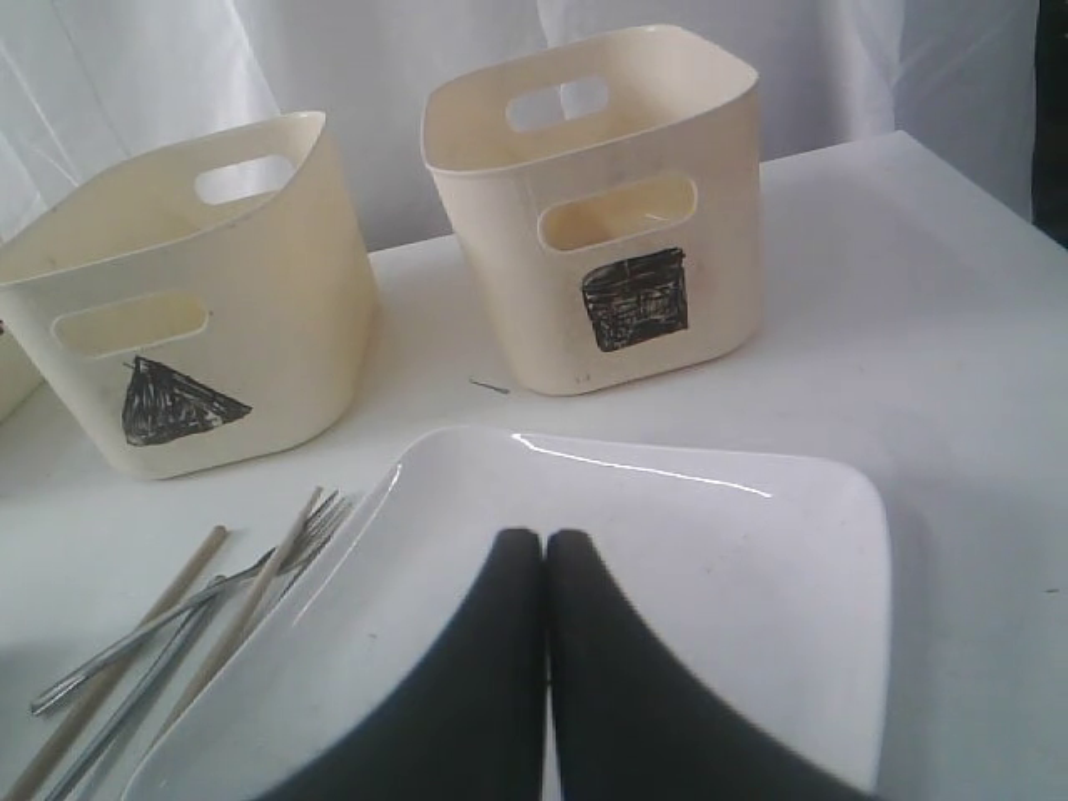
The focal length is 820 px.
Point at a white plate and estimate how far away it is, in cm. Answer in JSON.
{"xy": [751, 558], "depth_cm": 30.0}
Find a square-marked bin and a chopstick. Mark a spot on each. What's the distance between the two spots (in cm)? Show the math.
Square-marked bin: pixel (606, 224), depth ≈ 55.1 cm
Chopstick: pixel (102, 685), depth ≈ 33.0 cm
Gap across the image ≈ 31.3 cm
Depth gap = 55.1 − 33.0 = 22.1 cm
Straight-line distance = √(gap across the image² + depth gap²) = √(31.3² + 22.1²) = 38.3 cm
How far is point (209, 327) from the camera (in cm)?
40.1
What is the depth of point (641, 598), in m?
0.296
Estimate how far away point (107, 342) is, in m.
0.446
